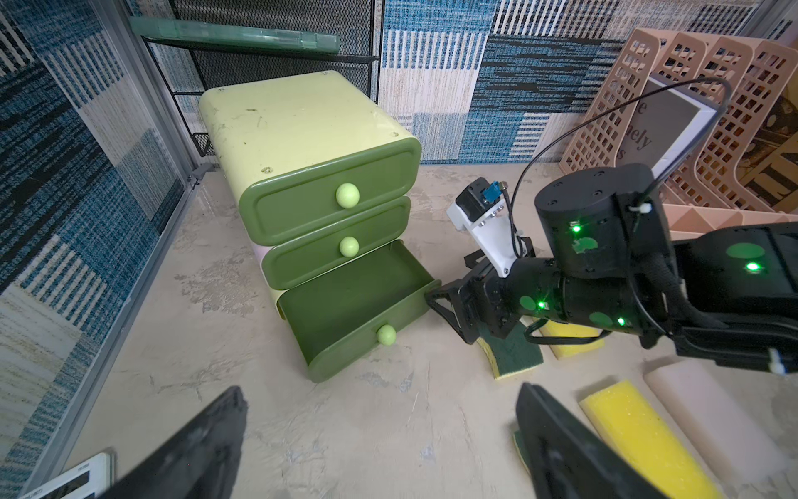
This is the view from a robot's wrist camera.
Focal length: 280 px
Tell me whether the jaws would still fall short of the bottom drawer @ (336, 309) once pushed 4.6 inches along their axis.
[A] No
[B] Yes
Answer: B
How far sideways must you move the gripper to be aligned with the bottom drawer @ (336, 309)?
[A] left by 2.8 inches
[B] right by 2.8 inches
Answer: A
to get to the yellow sponge @ (630, 427), which way does the gripper go and how far on each axis
[A] left by 11.0 inches, up by 9.2 inches, forward by 5.3 inches
[B] right by 11.0 inches, down by 9.2 inches, forward by 5.3 inches
[C] left by 11.0 inches, down by 9.2 inches, forward by 5.3 inches
[D] right by 11.0 inches, up by 9.2 inches, forward by 5.3 inches
Answer: B
